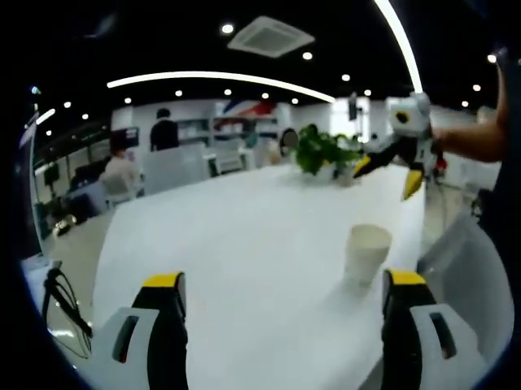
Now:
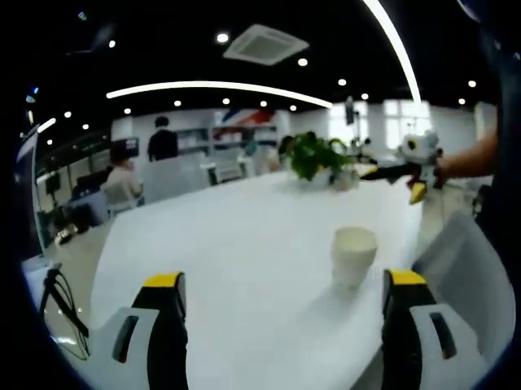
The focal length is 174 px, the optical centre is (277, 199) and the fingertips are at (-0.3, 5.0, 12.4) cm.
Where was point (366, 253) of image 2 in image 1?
[380, 250]
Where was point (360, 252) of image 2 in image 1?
[375, 249]
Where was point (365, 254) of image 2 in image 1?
[380, 251]
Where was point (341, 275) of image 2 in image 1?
[354, 270]
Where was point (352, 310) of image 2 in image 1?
[363, 306]
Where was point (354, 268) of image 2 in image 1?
[368, 264]
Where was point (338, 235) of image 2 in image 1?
[353, 232]
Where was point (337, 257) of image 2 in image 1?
[352, 253]
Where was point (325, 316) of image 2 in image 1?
[332, 314]
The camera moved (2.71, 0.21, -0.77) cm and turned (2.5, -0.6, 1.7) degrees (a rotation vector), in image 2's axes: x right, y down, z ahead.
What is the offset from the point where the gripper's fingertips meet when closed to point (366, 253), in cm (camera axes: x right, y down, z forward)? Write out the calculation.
In image 1: (380, 250)
Lens distortion: too large to triangulate
Depth ~ 20.5 cm
Right of the camera ~ 12.0 cm
Down from the camera ~ 7.2 cm
From the fingertips = (right, down, depth) - fingertips = (12.0, 7.2, 20.5) - (-0.3, 5.0, 12.4) = (12.3, 2.2, 8.1) cm
If I closed now, would that point be between the fingertips? no
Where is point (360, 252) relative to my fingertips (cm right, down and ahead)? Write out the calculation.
In image 1: (375, 249)
Lens distortion: too large to triangulate
Depth ~ 20.8 cm
Right of the camera ~ 11.1 cm
Down from the camera ~ 7.1 cm
From the fingertips = (right, down, depth) - fingertips = (11.1, 7.1, 20.8) - (-0.3, 5.0, 12.4) = (11.4, 2.1, 8.4) cm
If I closed now, would that point be between the fingertips? no
